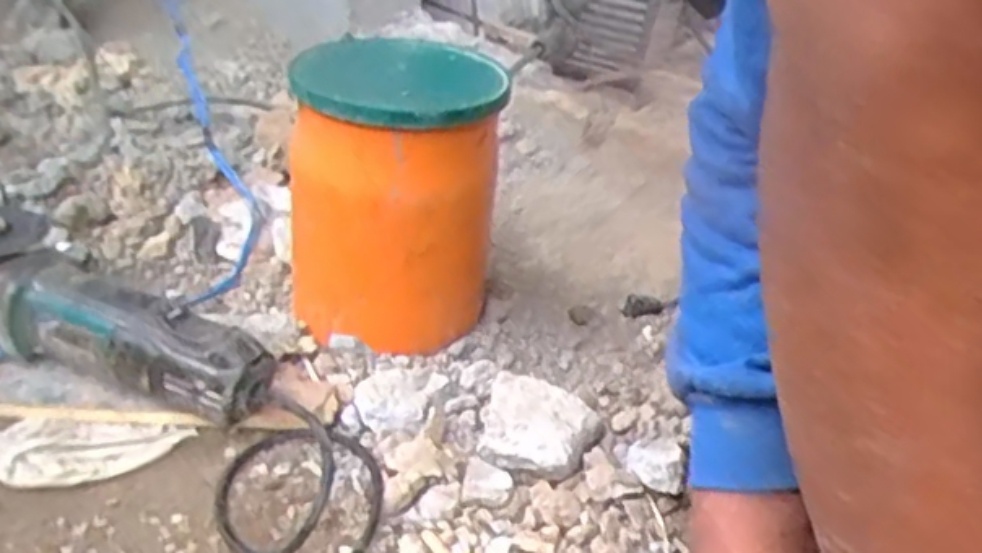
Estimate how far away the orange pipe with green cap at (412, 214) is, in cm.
75.2
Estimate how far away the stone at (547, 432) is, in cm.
65.7
